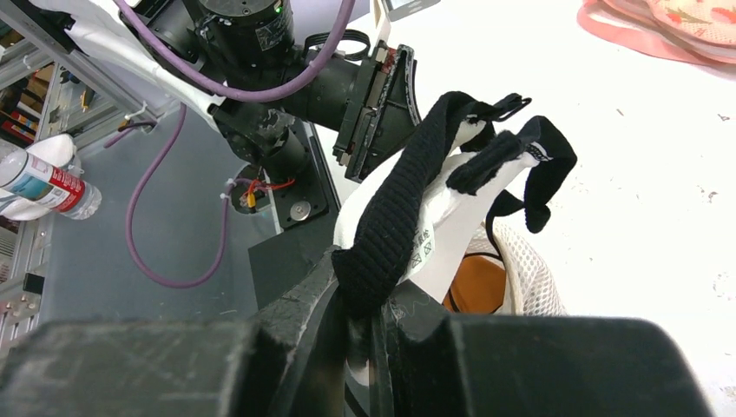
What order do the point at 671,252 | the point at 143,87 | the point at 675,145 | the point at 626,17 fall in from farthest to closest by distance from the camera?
the point at 143,87
the point at 626,17
the point at 675,145
the point at 671,252

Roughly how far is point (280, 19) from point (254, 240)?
330 millimetres

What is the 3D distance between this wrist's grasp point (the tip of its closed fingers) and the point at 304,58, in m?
0.203

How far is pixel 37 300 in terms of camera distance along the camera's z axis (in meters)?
0.595

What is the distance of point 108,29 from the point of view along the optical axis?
1.240ft

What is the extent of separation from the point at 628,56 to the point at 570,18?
0.100 meters

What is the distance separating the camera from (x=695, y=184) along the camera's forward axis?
1.214 ft

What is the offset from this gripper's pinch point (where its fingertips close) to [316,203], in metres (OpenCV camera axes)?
(-0.061, -0.024, 0.348)

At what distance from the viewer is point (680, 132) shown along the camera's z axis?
0.397 metres

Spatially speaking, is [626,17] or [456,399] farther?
[626,17]

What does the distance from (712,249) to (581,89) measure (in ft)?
0.731

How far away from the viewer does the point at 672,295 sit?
0.335 meters

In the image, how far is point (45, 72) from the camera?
38.91 inches

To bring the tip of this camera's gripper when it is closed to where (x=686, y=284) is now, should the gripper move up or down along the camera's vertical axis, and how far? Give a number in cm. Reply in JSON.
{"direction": "down", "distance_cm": 5.1}

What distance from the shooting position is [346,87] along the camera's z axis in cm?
28.6

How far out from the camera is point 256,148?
0.431 m

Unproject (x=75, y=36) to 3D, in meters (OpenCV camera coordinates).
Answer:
(-0.319, -0.189, 0.408)

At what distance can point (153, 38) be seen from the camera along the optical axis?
0.289 m

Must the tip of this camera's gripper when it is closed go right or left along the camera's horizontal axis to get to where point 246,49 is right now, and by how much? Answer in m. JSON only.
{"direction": "left", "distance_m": 0.078}

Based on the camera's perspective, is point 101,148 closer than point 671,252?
No

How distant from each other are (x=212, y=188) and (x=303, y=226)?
0.187 m

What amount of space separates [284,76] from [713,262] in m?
0.410

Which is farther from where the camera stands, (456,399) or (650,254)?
(650,254)

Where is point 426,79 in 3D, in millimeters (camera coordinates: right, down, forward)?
(89, -186, 546)

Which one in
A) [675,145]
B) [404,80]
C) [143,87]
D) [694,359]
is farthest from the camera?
[143,87]

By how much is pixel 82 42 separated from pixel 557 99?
554mm

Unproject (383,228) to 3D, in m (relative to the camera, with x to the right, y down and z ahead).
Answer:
(0.005, 0.006, 0.102)
